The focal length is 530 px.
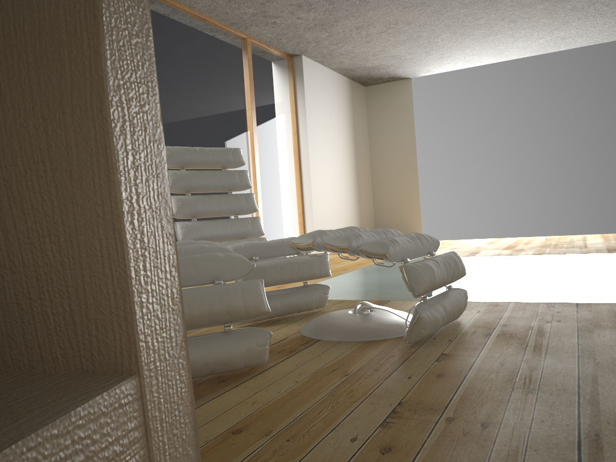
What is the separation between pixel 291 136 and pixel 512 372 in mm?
5097

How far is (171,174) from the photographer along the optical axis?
120 inches

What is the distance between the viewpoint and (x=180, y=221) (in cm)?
456

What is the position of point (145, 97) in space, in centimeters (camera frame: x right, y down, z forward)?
(-8, -6, 26)

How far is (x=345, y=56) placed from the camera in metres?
6.66

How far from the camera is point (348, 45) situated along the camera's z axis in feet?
20.4

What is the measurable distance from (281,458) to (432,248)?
1.42 meters

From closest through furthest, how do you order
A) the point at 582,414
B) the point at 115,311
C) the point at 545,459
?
the point at 115,311 < the point at 545,459 < the point at 582,414

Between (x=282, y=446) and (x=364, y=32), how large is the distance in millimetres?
5294

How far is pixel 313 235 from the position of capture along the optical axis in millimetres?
2187

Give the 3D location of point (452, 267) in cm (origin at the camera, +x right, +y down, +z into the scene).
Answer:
(59, 22, 218)

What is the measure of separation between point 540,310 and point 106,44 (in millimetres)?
2522

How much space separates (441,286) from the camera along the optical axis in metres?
2.17

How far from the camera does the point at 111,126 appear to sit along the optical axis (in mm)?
233

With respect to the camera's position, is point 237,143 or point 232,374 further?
point 237,143

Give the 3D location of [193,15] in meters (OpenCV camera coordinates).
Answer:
(-1.05, -1.82, 4.88)

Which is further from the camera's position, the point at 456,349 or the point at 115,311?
the point at 456,349

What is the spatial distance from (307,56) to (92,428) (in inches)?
261

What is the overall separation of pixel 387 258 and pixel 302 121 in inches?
185

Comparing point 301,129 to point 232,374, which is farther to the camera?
point 301,129

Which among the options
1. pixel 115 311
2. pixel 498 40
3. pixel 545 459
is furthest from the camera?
pixel 498 40

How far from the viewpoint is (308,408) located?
139 centimetres

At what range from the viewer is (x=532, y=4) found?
5.32 meters
